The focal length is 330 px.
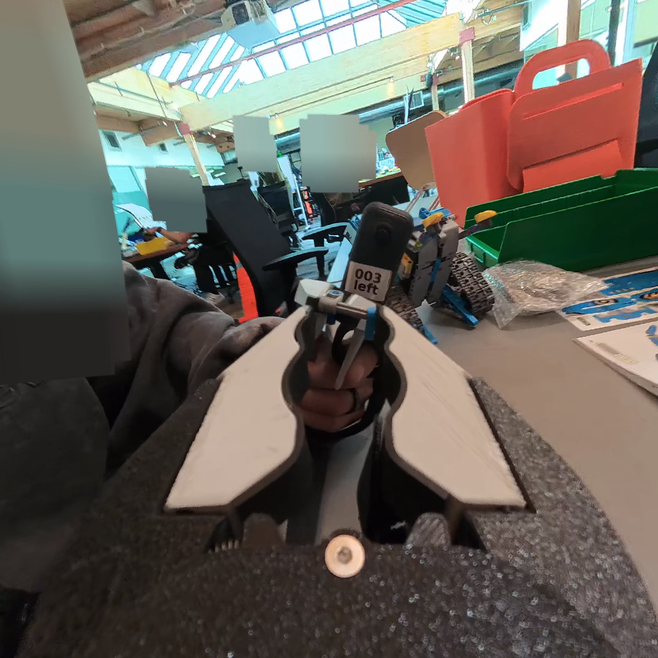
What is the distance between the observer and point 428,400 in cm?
8.4

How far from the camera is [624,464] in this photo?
0.212m

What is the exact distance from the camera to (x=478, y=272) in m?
0.441

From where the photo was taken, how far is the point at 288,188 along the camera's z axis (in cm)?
376.7

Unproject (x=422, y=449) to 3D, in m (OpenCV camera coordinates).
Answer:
(0.021, 0.027, 0.071)

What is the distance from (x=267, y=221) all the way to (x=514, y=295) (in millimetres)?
1380

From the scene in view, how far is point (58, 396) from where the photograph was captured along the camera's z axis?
13.22 inches

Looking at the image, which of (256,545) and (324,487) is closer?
(256,545)

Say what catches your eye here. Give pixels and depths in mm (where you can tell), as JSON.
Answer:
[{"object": "plastic bag", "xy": [539, 286], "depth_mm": 400}, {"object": "blue bush", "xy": [371, 321]}, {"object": "tracked model", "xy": [445, 274], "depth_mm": 425}, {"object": "grey connector", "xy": [329, 297], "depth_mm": 154}, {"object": "green bin", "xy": [586, 222], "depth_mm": 457}, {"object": "orange bag", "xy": [531, 132], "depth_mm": 596}]

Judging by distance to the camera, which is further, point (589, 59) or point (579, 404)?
point (589, 59)

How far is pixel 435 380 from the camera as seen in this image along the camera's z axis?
0.296 ft

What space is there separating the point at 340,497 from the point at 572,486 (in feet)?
0.727

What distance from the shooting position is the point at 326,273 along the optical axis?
6.314ft

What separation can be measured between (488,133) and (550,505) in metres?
0.758

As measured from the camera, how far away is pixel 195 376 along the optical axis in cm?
34.0

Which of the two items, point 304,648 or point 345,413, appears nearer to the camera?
point 304,648

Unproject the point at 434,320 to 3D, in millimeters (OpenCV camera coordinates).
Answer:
(157, -11, 483)

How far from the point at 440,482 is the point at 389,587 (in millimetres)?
24
